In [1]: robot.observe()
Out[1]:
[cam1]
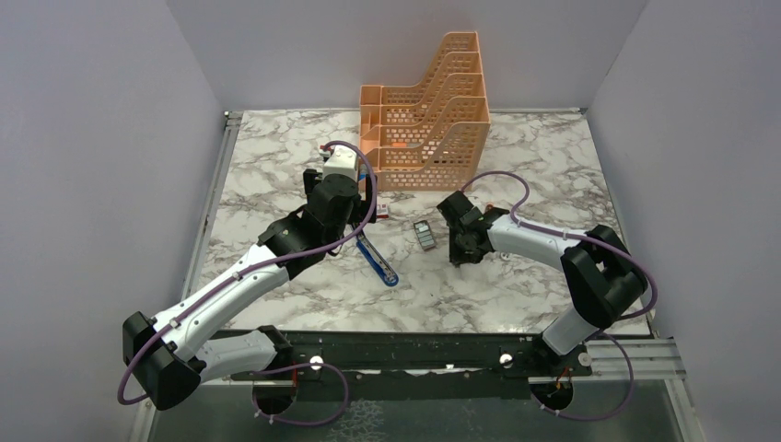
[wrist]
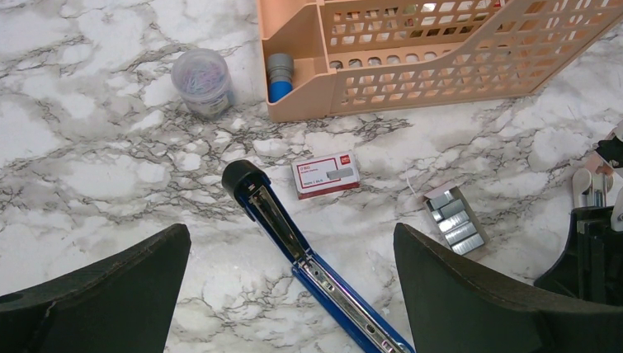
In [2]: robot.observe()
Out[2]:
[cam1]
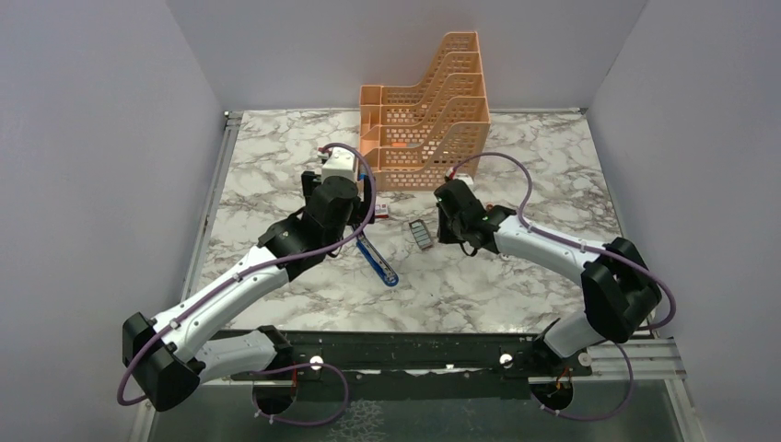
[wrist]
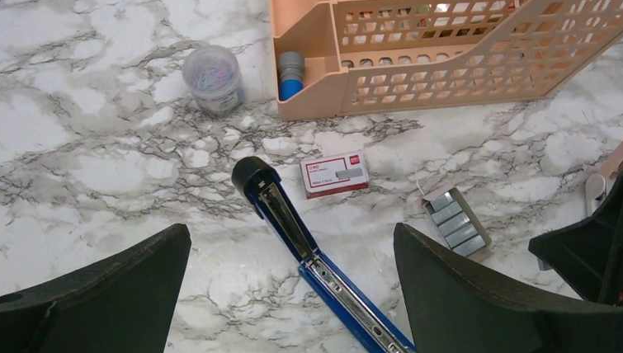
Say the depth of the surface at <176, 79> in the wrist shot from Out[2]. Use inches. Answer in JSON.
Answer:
{"estimate_in": 16.8}
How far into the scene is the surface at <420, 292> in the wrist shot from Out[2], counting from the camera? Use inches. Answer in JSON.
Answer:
{"estimate_in": 4.5}
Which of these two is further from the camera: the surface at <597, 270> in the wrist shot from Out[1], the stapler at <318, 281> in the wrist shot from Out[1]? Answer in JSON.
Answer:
{"estimate": "stapler at <318, 281> in the wrist shot from Out[1]"}
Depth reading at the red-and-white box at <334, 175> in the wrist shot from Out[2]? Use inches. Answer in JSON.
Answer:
{"estimate_in": 14.9}
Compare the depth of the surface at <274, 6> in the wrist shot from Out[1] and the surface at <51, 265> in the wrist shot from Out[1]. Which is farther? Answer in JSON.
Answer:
{"estimate": "surface at <274, 6> in the wrist shot from Out[1]"}
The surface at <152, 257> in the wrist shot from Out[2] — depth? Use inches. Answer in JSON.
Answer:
{"estimate_in": 4.3}
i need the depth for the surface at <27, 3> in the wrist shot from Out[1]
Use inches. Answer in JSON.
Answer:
{"estimate_in": 17.9}
